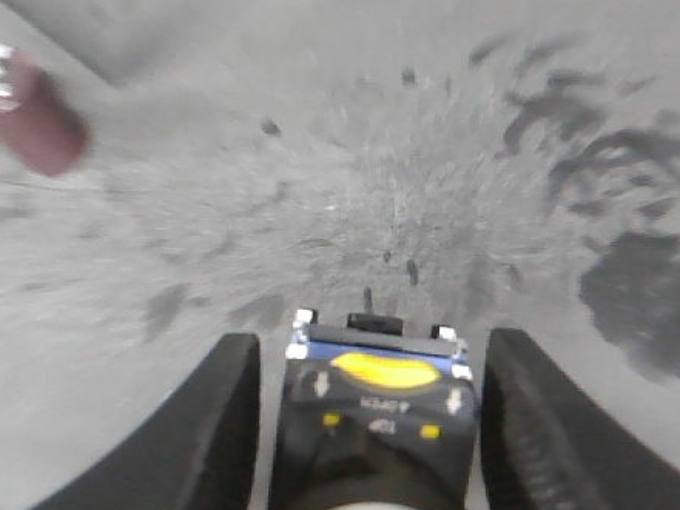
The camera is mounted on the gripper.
Tell me the depth offset from point (654,358) to point (326,120). Use cm. Answer: 5.4 cm
From this vantage point, how far off is point (572,39) in cm? Answer: 31.4 cm
Is the camera more than 10 cm away from point (397,251)? Answer: Yes
Work out how far point (62,245) is from the camera's viewpoint. Use cm. Answer: 30.2 cm
What's the depth of point (302,80) in this frame in cm? Answer: 32.1 cm
From where this photo was taken, how far away is point (671,80) in cm? Answer: 30.0 cm
